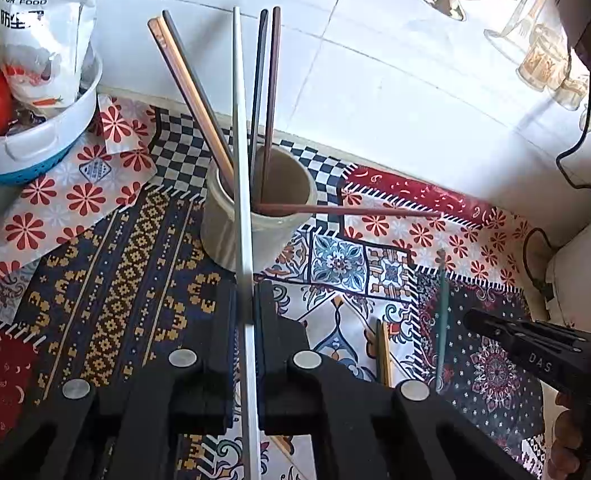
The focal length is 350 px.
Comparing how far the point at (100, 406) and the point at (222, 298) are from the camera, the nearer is the point at (100, 406).
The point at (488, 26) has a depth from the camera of 26.6 cm.
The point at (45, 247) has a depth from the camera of 25.3 cm.
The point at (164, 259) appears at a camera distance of 30.7 cm.
